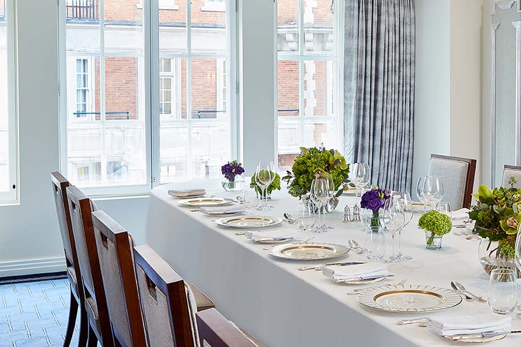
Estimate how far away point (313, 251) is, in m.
2.947
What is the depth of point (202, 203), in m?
4.293
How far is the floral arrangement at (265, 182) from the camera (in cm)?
435.9
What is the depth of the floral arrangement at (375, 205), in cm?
296.5
